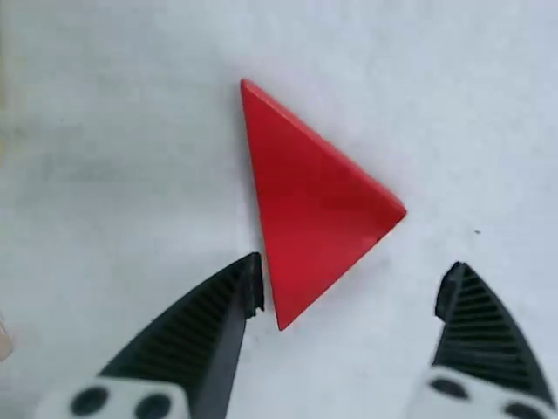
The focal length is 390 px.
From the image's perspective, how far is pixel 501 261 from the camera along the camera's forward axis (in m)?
0.149

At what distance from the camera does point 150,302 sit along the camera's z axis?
6.48 inches

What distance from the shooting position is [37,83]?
126 mm

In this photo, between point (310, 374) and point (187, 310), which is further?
point (310, 374)

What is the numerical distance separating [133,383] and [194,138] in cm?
7.9

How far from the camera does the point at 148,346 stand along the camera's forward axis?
8.9 cm

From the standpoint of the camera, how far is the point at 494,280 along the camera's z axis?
0.153m

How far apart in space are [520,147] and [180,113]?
0.364 feet

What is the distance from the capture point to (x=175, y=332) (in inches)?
3.68

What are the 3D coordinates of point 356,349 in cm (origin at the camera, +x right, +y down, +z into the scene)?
(3.6, 6.3, 17.2)

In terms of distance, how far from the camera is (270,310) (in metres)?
0.165

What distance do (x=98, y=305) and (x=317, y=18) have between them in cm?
13.9

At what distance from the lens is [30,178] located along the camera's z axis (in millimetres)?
140

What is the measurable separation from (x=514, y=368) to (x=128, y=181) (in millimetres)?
123

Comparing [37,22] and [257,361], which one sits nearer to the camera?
[37,22]

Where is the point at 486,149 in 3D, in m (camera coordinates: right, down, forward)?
(0.070, -0.018, 0.130)

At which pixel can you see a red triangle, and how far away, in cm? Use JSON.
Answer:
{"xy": [309, 210], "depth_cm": 12.8}

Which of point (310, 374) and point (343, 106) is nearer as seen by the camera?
point (343, 106)
